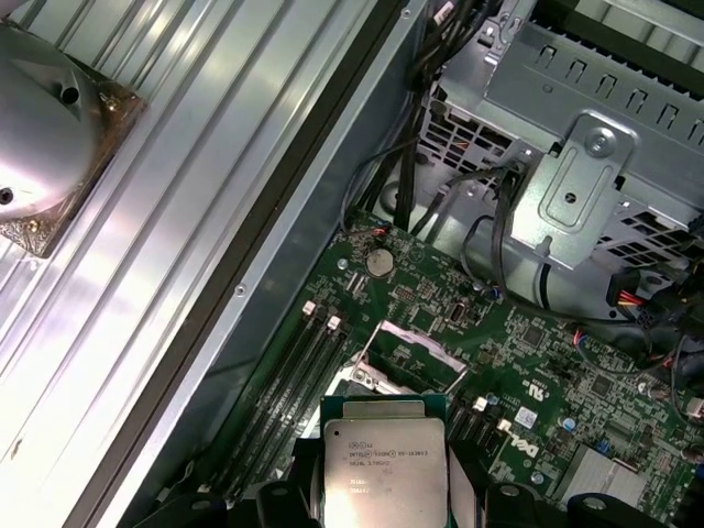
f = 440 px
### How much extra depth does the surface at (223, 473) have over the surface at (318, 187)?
About 13cm further away.

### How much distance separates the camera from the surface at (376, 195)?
Approximately 34cm.

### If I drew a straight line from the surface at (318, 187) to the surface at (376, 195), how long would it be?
It comes to 16cm.

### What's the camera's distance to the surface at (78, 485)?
Maybe 34cm.

